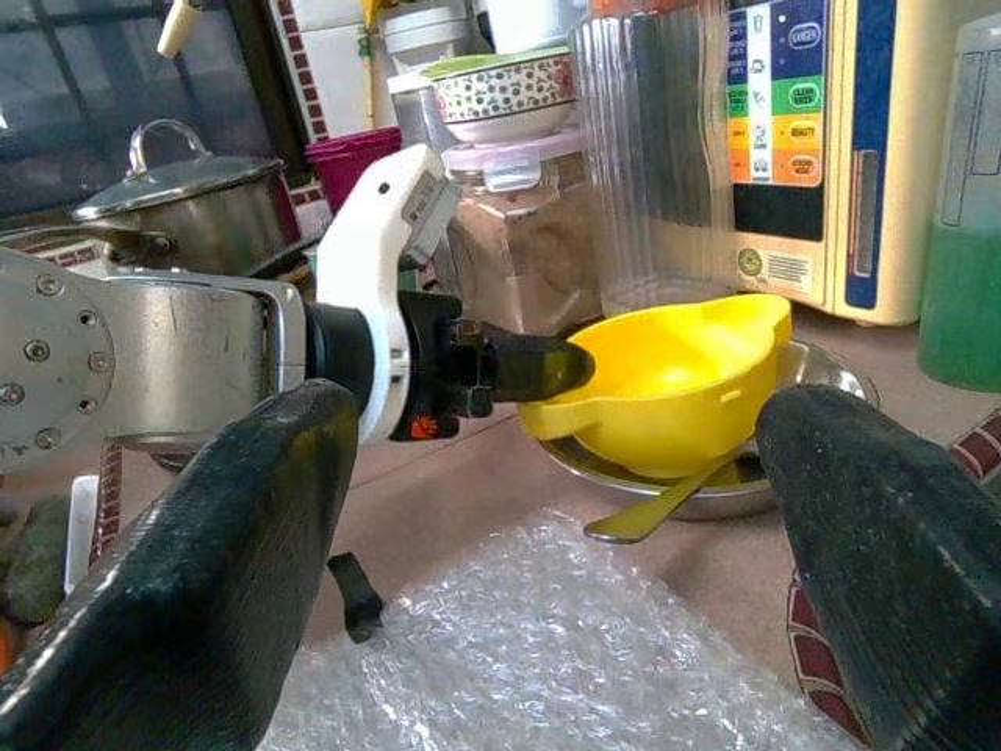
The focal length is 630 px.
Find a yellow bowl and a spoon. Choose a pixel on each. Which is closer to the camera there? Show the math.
Yellow bowl: pixel (710, 355), depth ≈ 32.9 cm
Spoon: pixel (627, 528), depth ≈ 21.0 cm
Depths: 21.0 < 32.9
Closer: spoon
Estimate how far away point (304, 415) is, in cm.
8.3
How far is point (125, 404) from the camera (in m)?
0.176
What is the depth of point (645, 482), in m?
0.280
